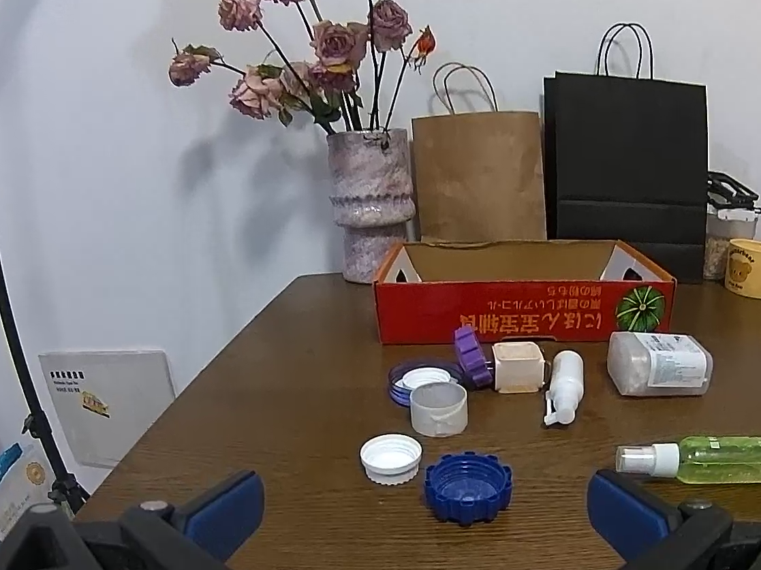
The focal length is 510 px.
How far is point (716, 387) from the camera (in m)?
0.428
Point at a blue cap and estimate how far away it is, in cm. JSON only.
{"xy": [465, 489], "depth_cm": 30.9}
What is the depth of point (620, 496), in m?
0.119
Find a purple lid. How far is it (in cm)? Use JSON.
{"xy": [469, 353], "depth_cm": 43.2}
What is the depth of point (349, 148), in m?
0.708
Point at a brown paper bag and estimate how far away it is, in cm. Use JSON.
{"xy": [477, 163], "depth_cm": 76.7}
